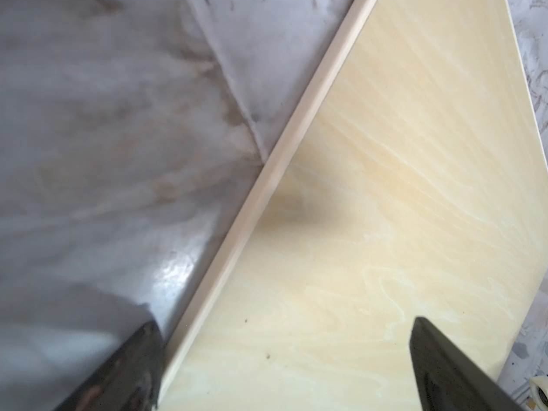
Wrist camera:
The left/right displacement of the large pale board seen at 410,222 relative to the tool tip is 6.9 cm to the right.
To be level with the large pale board seen at 410,222, the gripper must still advance 7.1 cm.
